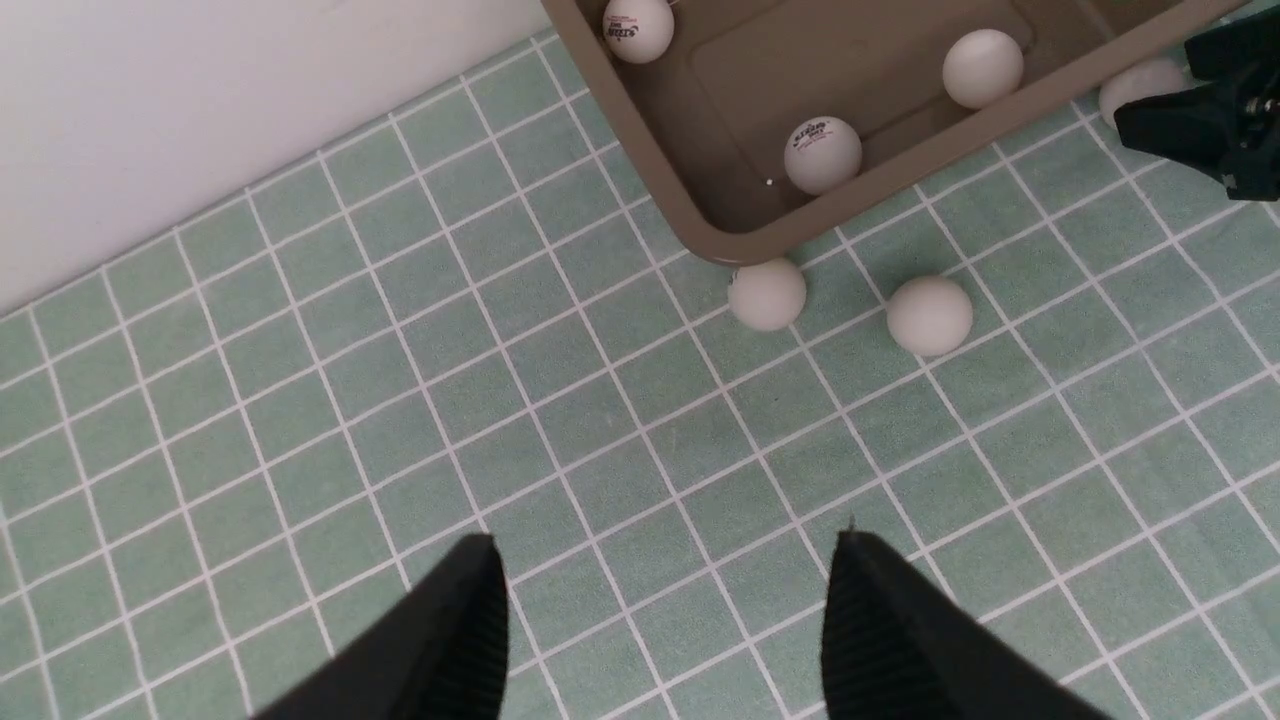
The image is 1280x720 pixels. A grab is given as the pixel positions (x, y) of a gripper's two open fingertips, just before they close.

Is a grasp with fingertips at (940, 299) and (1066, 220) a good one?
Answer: No

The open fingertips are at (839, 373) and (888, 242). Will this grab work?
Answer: No

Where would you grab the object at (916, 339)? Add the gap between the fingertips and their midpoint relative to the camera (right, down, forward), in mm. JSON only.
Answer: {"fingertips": [[868, 297], [981, 353]], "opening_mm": 62, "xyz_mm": [142, -24, 459]}

